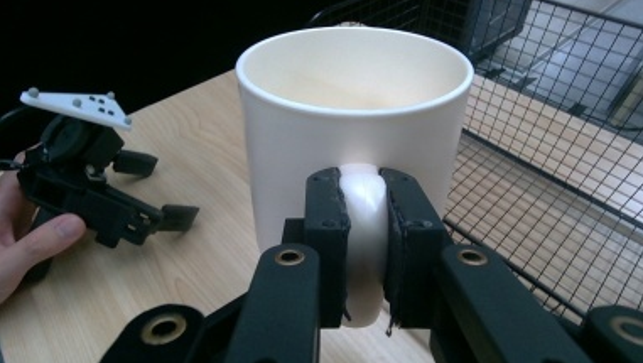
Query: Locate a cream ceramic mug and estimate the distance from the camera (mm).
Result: (355,119), 89 mm
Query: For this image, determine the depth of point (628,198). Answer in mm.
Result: 355 mm
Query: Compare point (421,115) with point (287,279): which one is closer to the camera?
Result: point (287,279)
